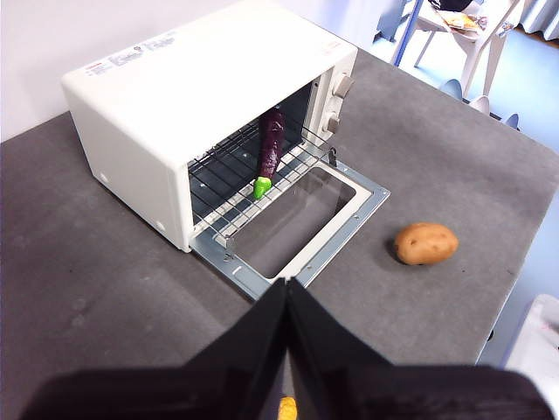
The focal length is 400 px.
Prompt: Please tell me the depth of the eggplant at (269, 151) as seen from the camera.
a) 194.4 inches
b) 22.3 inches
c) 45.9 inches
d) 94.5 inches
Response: b

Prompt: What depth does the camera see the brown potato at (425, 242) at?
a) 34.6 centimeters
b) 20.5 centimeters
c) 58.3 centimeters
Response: c

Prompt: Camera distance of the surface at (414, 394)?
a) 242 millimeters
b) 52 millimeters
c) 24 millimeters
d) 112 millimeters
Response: b

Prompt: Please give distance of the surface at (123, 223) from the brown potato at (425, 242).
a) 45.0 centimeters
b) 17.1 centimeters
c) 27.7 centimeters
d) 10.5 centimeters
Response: a

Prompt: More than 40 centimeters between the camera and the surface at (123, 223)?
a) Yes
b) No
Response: a

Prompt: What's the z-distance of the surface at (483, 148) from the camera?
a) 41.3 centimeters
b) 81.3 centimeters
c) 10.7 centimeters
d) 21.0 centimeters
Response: b

